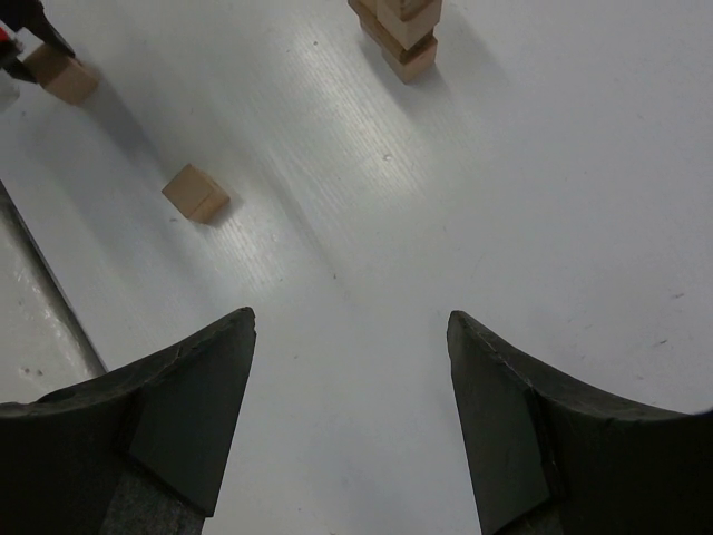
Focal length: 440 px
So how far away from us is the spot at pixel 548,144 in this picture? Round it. The camera is 32 cm from the spot at pixel 548,144.
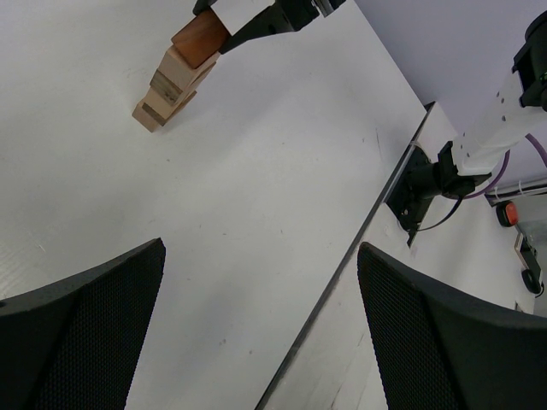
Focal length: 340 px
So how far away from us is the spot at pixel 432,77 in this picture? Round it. The camera is 78 cm from the spot at pixel 432,77.
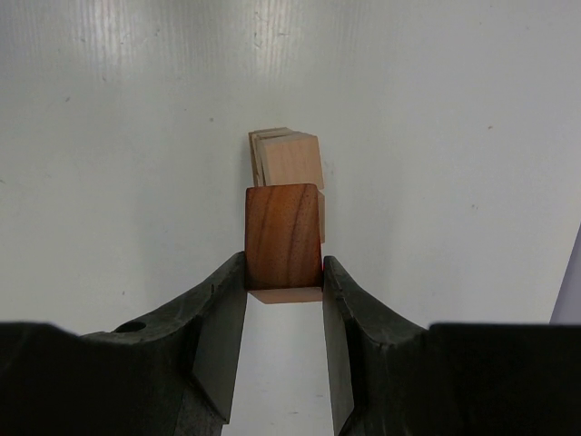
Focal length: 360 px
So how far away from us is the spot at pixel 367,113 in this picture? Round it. The camera is 32 cm from the spot at pixel 367,113.
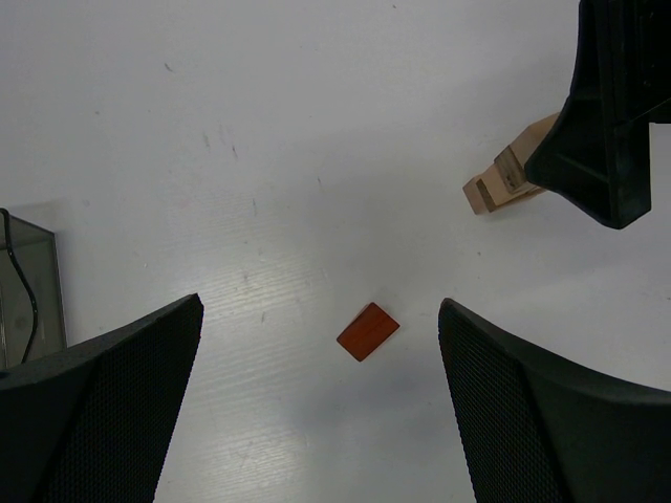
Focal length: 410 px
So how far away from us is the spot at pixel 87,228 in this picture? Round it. The camera is 37 cm from the spot at pixel 87,228.
